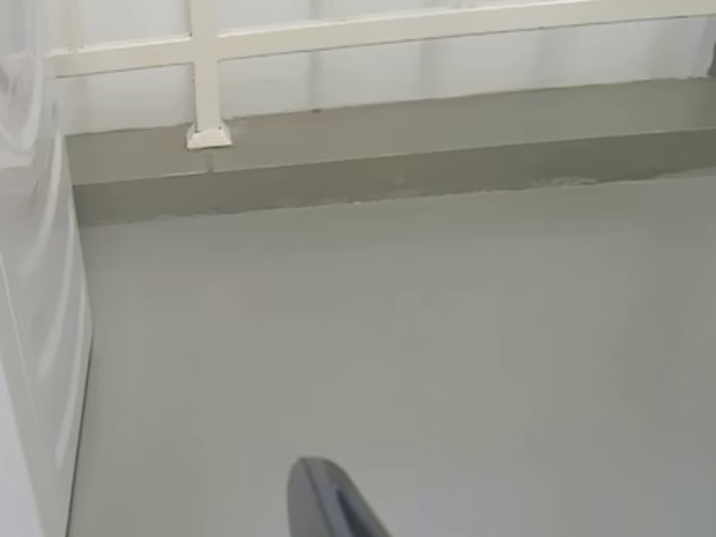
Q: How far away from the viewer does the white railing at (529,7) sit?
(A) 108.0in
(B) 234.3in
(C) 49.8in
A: (C)
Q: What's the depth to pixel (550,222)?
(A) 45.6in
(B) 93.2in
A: (A)
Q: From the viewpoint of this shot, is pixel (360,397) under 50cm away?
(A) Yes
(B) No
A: (B)
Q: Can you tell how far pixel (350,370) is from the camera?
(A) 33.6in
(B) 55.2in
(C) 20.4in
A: (A)
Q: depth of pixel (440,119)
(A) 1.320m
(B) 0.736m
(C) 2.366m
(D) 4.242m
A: (A)
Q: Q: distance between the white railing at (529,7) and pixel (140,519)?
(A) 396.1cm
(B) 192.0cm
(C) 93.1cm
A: (C)
